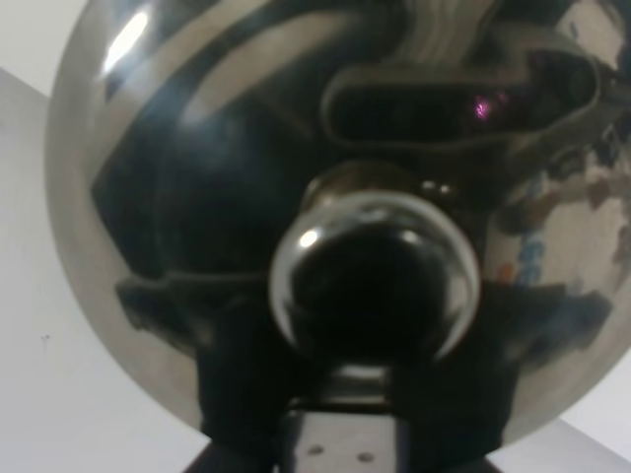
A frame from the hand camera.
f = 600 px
the camera and the surface at (x=35, y=419) less than 17 cm apart?
Answer: no
Find the depth of the surface at (x=49, y=329). I need it in cm.
Answer: The surface at (x=49, y=329) sits about 37.7 cm away.
If I'm looking through this camera, how far away is the surface at (x=33, y=319) (cm)?
Answer: I'd estimate 37.6 cm.
what depth is the surface at (x=55, y=434) at
I need it in cm.
Answer: 35.6 cm or so.
Give an estimate of the distance between the surface at (x=88, y=442) and the surface at (x=49, y=329). I need it in cm.
Answer: The distance is about 7.4 cm.
what is distance of the surface at (x=69, y=324) to the camera
I need it in cm.
Answer: It's about 38.0 cm away.
